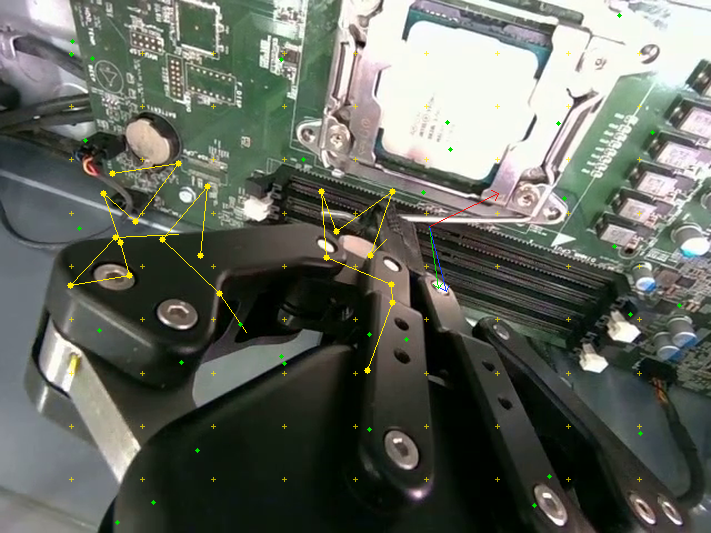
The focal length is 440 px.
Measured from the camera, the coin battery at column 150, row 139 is 18.1 centimeters away.
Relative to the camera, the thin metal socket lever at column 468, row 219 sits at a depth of 17.0 centimeters.
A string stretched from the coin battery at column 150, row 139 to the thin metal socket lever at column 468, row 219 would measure 13.3 centimeters.
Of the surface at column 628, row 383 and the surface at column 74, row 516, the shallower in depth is the surface at column 74, row 516.
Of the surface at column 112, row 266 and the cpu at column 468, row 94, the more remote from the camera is the cpu at column 468, row 94.
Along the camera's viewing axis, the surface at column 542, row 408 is 10.4 centimeters out.
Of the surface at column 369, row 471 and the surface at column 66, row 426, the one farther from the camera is the surface at column 66, row 426.
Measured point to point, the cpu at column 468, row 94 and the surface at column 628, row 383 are 14.9 centimeters apart.
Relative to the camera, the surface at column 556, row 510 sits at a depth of 6.6 centimeters.
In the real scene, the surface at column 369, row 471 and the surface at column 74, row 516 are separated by 10.7 centimeters, point to point.
